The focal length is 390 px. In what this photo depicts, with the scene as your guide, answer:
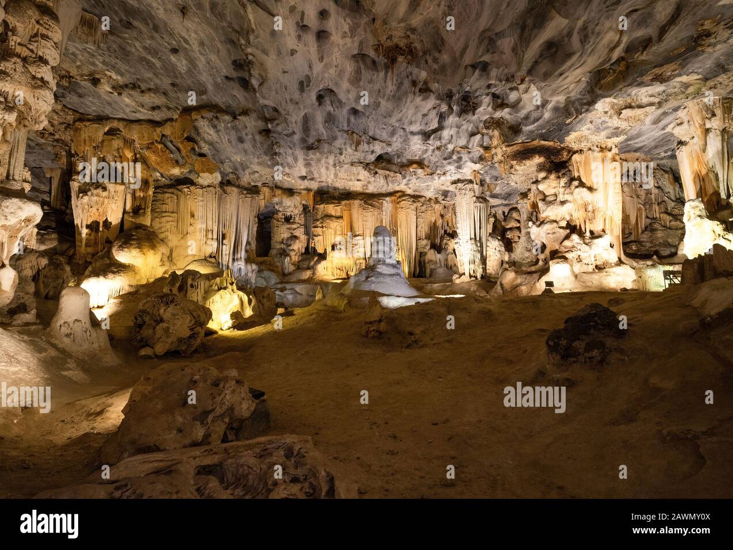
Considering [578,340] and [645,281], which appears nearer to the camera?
[578,340]

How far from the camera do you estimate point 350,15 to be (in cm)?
923

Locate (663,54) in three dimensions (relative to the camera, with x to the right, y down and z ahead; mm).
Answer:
(7588, -5627, 9973)

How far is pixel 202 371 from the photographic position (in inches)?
182

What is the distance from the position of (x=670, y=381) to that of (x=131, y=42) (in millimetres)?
13639

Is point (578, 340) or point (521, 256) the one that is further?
point (521, 256)

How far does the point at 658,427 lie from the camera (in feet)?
12.6

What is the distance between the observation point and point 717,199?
39.6 feet

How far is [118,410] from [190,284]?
956cm

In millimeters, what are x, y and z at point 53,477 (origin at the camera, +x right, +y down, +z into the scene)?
(-2866, 1854, 3554)

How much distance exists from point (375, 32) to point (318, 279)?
1224 centimetres

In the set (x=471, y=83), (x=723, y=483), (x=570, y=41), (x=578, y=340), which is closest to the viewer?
(x=723, y=483)

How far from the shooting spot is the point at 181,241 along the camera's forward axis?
18.4 metres

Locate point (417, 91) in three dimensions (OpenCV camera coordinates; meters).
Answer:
(1.55, -5.60, 11.93)

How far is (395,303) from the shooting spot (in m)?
12.6

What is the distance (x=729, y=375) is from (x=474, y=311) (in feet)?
20.3

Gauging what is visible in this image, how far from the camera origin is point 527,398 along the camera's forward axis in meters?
5.37

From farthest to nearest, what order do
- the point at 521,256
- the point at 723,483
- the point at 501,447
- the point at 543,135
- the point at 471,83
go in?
the point at 521,256, the point at 543,135, the point at 471,83, the point at 501,447, the point at 723,483

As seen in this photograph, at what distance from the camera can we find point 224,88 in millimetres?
12203

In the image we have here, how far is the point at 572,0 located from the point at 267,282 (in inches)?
612

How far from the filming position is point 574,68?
10.4m

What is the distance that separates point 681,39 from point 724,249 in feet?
21.3

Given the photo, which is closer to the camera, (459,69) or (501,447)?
(501,447)
